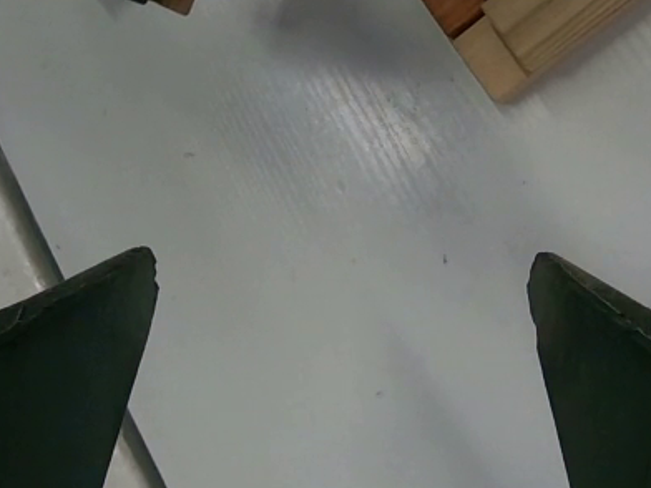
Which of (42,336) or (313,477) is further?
(313,477)

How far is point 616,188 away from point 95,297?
195mm

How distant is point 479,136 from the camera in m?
0.261

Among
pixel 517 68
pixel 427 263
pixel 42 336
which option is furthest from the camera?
pixel 427 263

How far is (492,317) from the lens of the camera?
0.268 metres

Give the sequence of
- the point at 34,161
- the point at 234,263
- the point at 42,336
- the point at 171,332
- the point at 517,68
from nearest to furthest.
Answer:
the point at 42,336, the point at 517,68, the point at 234,263, the point at 171,332, the point at 34,161

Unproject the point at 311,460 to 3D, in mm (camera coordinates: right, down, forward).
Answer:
(-6, 101, 316)

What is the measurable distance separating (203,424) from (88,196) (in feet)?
0.441

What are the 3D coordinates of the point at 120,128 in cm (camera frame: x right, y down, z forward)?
(-10.6, -6.0, 34.2)

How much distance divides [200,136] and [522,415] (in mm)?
194

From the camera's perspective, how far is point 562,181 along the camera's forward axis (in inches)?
9.80

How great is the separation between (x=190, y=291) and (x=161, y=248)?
0.088ft

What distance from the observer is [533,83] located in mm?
248

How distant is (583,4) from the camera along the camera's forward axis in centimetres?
21.1

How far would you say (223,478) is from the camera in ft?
1.115

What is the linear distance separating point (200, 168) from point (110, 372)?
0.204 metres

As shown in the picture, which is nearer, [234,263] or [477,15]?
[477,15]

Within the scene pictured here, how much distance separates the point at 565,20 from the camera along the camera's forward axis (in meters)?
0.214

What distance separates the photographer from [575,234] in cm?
25.0

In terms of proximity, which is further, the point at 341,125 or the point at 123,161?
the point at 123,161

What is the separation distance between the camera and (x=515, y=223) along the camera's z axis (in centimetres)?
25.9

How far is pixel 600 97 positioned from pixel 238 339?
0.650ft

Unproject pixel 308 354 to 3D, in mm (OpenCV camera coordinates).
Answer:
(-8, 51, 309)
